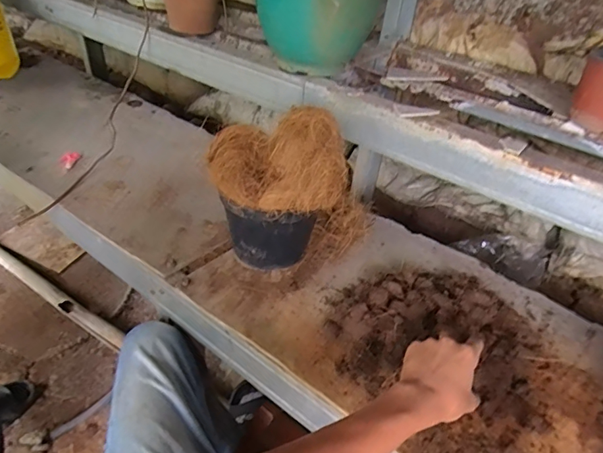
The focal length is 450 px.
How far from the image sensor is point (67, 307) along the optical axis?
138.6 centimetres

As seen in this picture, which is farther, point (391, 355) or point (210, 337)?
point (210, 337)

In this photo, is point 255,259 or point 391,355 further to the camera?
point 255,259

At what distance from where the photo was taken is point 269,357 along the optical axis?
601mm

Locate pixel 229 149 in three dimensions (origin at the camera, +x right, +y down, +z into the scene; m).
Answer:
(-0.107, -0.115, 0.666)

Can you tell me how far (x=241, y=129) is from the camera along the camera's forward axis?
681mm

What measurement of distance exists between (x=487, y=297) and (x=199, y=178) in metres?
0.581

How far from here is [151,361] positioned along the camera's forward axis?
0.627 metres

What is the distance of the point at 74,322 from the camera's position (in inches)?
53.08

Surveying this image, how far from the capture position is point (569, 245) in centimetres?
108.0

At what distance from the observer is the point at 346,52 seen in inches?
28.96

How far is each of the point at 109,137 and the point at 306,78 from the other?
0.480 meters

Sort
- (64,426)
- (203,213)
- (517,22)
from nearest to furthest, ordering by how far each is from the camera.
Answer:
(203,213)
(517,22)
(64,426)

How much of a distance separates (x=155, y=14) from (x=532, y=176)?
2.934ft

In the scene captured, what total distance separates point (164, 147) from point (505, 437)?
86.0 cm

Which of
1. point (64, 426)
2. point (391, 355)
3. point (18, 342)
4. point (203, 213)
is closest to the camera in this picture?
point (391, 355)

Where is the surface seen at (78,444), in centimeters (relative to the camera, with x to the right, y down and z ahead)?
(-52.8, 51.4, 106.2)

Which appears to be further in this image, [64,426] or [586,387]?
[64,426]

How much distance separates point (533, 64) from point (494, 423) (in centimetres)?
73.1

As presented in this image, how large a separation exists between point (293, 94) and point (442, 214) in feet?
2.109

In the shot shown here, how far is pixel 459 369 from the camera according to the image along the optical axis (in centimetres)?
48.2

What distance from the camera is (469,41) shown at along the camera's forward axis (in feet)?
3.206

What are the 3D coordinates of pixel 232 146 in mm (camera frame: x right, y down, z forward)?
(-102, -118, 665)
